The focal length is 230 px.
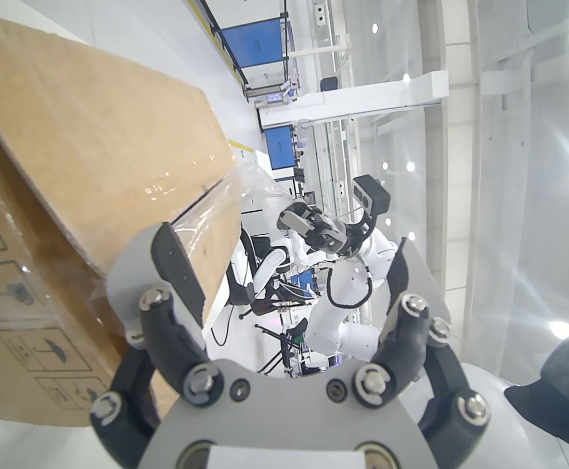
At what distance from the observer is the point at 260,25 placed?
3220mm

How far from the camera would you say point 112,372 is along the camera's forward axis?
0.123 metres

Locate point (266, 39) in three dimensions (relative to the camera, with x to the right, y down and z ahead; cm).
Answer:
(-30.9, -323.9, 362.6)

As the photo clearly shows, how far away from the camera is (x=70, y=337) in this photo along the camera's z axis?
0.366 feet

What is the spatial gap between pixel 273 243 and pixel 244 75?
451.2 cm

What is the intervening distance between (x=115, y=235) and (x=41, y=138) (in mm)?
51

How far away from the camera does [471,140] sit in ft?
21.172

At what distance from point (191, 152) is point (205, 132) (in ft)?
0.239

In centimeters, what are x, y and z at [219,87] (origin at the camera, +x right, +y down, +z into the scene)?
(-97.7, -220.9, 335.9)

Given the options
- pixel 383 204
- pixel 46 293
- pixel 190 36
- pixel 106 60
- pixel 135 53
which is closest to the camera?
pixel 46 293

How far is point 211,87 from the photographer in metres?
2.952

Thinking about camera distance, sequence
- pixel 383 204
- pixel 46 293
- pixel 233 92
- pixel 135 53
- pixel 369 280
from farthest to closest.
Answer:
pixel 233 92 → pixel 135 53 → pixel 369 280 → pixel 383 204 → pixel 46 293

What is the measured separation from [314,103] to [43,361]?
7558 millimetres

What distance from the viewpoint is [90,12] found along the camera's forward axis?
1020 millimetres

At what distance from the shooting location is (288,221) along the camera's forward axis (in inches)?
13.85

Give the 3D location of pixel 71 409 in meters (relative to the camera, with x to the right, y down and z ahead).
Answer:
(-0.137, 0.113, 0.140)

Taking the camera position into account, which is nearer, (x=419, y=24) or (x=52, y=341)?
(x=52, y=341)

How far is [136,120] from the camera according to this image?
0.514 feet

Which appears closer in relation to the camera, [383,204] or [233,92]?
[383,204]

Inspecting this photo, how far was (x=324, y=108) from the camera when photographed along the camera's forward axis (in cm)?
654.7

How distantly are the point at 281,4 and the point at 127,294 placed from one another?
411.8 centimetres

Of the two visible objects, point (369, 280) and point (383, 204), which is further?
point (369, 280)

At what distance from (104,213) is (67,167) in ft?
0.084
